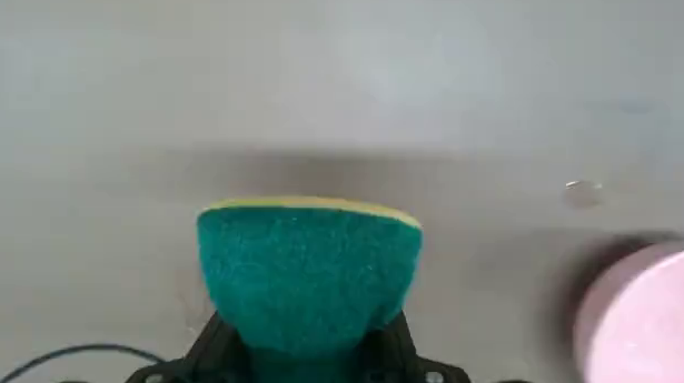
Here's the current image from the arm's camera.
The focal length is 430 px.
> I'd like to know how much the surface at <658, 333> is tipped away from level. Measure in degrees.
0
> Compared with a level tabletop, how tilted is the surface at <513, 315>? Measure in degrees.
0
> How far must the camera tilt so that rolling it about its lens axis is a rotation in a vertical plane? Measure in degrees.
80
